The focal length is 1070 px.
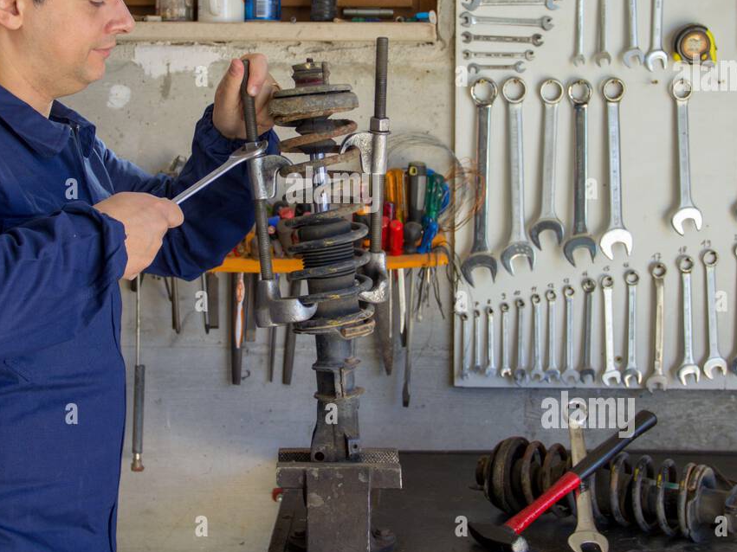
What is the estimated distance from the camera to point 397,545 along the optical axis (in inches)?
80.9

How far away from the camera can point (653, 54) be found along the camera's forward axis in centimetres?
282

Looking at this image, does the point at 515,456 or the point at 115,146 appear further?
the point at 115,146

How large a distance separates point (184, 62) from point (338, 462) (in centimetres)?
157

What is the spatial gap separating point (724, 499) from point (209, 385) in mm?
1433

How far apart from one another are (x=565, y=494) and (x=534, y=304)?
91 centimetres

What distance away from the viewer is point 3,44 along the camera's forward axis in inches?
55.8

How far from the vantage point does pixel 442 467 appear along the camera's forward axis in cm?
268

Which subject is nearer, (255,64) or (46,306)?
(46,306)

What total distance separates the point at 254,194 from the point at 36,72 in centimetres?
34

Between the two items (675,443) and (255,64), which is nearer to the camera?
(255,64)

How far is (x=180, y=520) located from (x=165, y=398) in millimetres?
351

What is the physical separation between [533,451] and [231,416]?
106 cm

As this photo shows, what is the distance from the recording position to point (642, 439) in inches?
117

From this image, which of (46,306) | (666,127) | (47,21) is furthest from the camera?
(666,127)

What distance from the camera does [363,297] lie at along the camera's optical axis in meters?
1.59

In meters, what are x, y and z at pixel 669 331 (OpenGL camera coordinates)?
(0.81, -0.15, -2.92)

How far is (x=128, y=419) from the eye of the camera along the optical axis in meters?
2.97

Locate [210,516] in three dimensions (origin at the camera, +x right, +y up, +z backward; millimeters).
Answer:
(-442, -675, -3019)

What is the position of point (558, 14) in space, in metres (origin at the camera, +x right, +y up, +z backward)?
(0.50, 0.70, -2.84)

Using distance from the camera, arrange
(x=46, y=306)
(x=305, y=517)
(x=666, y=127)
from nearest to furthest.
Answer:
(x=46, y=306) → (x=305, y=517) → (x=666, y=127)

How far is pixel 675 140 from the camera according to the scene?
113 inches

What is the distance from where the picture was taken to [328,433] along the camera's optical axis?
1.65m
